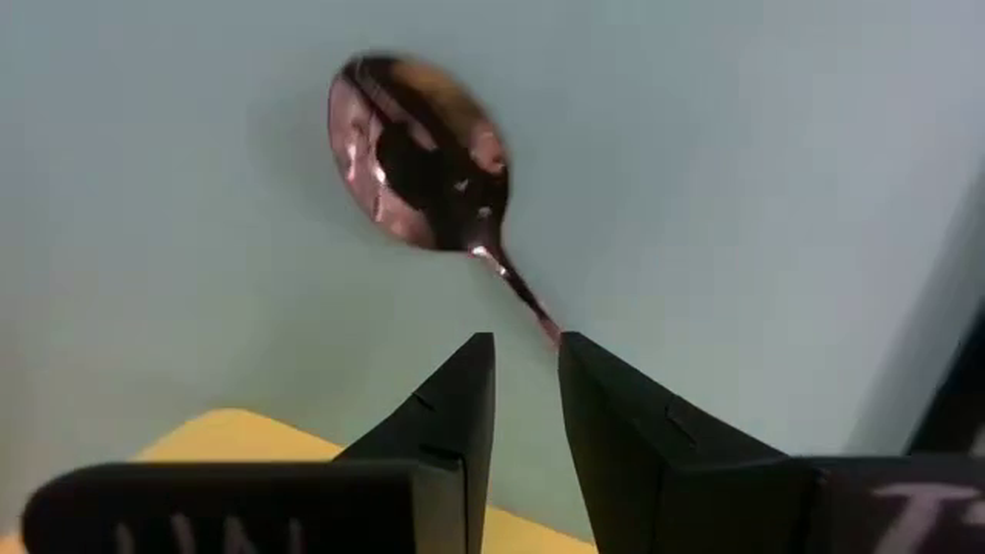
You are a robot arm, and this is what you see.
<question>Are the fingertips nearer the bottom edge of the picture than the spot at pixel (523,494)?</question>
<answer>no</answer>
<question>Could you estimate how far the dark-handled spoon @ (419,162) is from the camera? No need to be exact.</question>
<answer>5 inches</answer>
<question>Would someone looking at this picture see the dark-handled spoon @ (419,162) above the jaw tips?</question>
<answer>yes</answer>
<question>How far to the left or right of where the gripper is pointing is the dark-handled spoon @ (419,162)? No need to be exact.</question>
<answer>left by 1 inch</answer>
